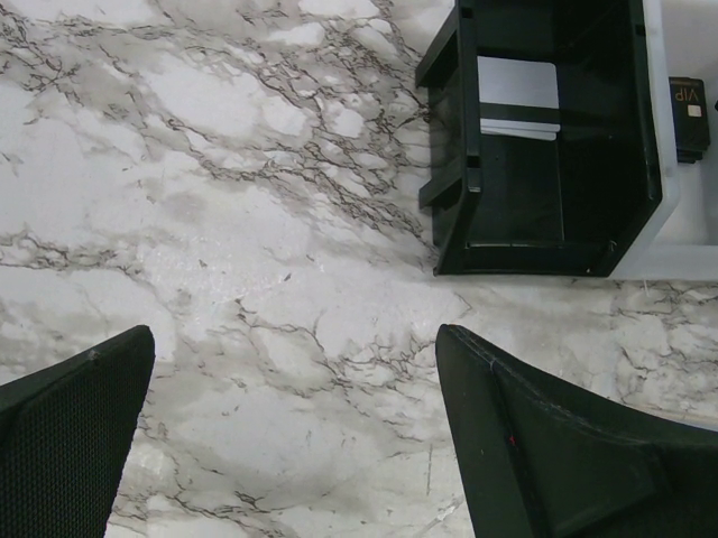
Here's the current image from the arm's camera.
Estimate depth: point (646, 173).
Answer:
~297 millimeters
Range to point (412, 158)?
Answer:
~350 millimeters
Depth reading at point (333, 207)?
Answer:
~332 millimeters
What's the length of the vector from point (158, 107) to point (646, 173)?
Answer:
~306 millimeters
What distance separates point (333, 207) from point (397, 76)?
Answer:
~111 millimeters
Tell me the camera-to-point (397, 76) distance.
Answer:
~357 millimeters
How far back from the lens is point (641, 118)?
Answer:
~302 millimeters
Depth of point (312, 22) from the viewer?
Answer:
~348 millimeters
